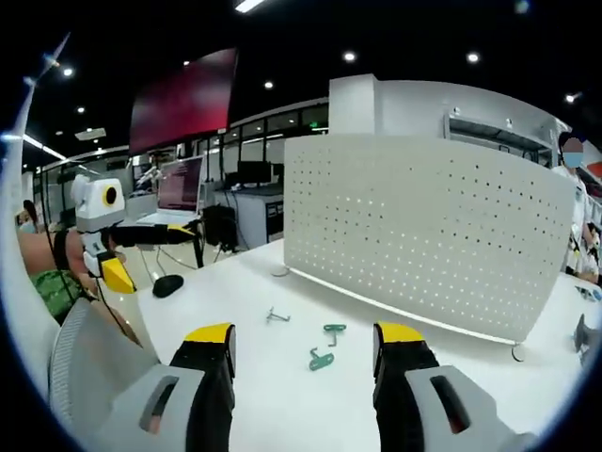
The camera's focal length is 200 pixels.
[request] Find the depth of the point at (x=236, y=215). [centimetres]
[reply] Maybe 262.6 centimetres.
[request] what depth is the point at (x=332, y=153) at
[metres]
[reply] I'd estimate 0.414 metres.
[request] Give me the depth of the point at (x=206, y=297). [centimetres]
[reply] The depth is 43.1 centimetres.
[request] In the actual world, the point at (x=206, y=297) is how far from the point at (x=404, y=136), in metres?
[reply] Somewhere around 0.562 metres.
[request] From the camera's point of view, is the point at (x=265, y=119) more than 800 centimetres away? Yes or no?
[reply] no
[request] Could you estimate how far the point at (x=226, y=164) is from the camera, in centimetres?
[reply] 522.4 centimetres.
